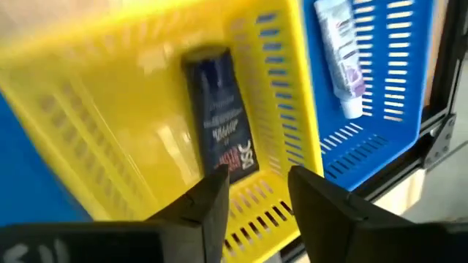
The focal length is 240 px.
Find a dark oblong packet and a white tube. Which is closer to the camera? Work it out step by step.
Dark oblong packet: at (219, 120), depth ≈ 14.9 cm
White tube: at (342, 50), depth ≈ 17.7 cm
Compare the depths: 14.9 < 17.7
Closer to the camera: dark oblong packet
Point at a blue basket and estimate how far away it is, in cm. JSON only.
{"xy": [409, 87], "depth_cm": 17.4}
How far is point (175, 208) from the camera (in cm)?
6.6
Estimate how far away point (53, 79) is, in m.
0.115
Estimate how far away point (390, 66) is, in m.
0.176
